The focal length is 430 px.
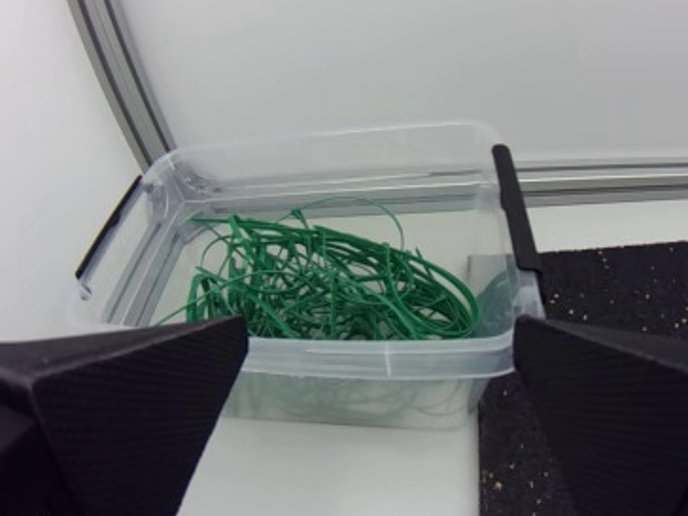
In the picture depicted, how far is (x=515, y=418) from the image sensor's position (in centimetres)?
30.0

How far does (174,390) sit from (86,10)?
1.506 ft

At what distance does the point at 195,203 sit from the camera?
365 mm

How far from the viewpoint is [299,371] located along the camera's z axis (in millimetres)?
199

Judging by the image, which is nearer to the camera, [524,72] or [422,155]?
[422,155]

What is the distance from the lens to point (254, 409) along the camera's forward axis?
345 millimetres

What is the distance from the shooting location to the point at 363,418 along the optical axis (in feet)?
1.044

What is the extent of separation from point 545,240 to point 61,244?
514 millimetres

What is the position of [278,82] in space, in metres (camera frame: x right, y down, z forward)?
(-0.075, -0.193, 0.444)

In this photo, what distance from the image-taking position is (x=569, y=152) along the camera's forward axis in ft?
1.481

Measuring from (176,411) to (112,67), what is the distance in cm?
45.7

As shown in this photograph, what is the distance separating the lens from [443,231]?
0.464m

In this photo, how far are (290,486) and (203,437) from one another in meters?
0.266

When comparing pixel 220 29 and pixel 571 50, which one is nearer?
pixel 571 50

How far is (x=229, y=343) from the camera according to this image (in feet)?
0.337

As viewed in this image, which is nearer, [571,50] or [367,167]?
[367,167]

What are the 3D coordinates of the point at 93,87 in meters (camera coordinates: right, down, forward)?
(-0.289, -0.182, 0.399)
